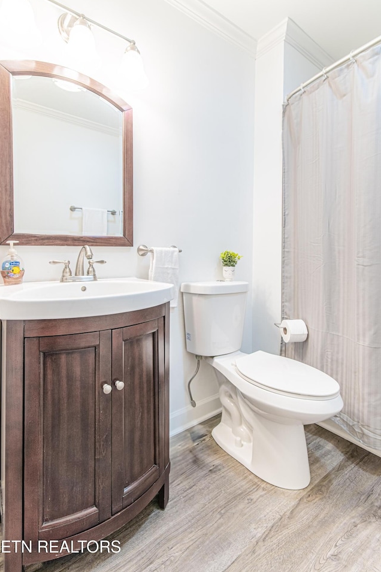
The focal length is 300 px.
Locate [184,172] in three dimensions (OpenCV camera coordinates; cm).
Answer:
(-3, -65, 171)

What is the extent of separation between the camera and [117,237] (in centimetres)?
146

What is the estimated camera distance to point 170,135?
1.63 meters

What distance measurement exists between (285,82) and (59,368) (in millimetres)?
2091

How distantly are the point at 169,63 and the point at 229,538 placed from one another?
223 cm

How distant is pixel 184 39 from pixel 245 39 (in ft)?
1.68

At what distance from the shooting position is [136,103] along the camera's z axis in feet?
4.90

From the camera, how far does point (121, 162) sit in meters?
1.45

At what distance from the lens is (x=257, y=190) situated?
2072mm

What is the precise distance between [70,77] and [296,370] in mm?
1683

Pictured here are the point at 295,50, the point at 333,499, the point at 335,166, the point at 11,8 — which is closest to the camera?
the point at 11,8

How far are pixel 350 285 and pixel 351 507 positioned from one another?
0.99 metres

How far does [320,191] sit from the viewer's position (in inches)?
65.6

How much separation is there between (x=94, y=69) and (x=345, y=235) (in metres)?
1.47

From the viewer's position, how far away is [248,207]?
2071 mm

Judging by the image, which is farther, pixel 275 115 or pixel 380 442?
pixel 275 115

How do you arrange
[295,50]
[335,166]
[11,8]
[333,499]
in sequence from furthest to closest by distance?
[295,50]
[335,166]
[333,499]
[11,8]

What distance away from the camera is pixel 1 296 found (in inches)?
34.4

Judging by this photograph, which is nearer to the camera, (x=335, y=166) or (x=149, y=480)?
(x=149, y=480)

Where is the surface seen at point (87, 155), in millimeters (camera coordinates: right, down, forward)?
(-481, -607, 1373)

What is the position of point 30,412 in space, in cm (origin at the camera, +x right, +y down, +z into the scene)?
(-46, 36, 85)

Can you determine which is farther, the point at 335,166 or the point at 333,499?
the point at 335,166

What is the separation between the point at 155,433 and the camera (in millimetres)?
1139
